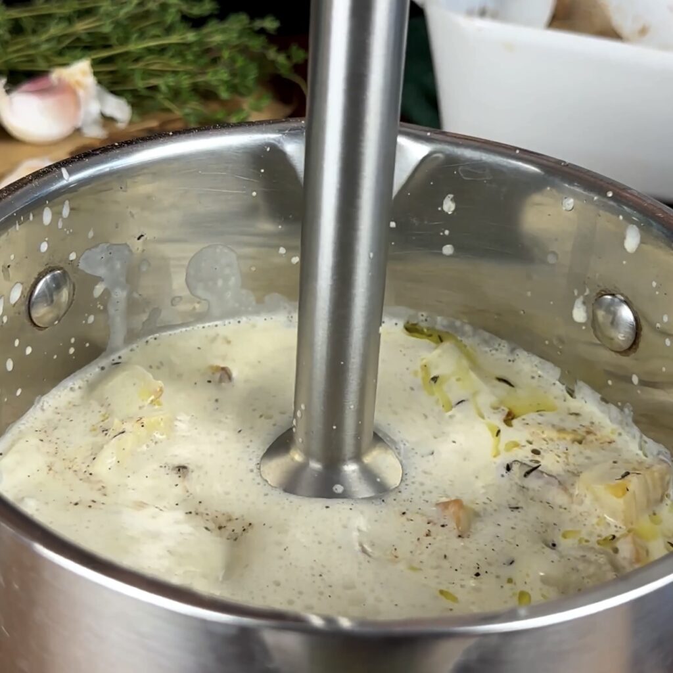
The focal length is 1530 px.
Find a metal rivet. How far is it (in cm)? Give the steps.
Location: (614, 323)
Edge pixels: (603, 295), (625, 349)
Span in the image = sqrt((625 - 603)^2 + (349 - 295)^2) = 58 px
Physical span: about 1.6 cm
Depth = focal length * physical span / span in the image = 1530 * 1.6 / 58 = 42.2 cm
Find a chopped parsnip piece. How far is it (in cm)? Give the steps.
Location: (130, 440)
Edge pixels: (92, 465), (167, 414)
Span in the image = sqrt((167 - 92)^2 + (465 - 414)^2) = 91 px
Physical span: about 2.3 cm
Depth = focal length * physical span / span in the image = 1530 * 2.3 / 91 = 38.7 cm
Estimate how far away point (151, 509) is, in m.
0.373
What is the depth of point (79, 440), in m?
0.393
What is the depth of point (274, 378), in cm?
42.1
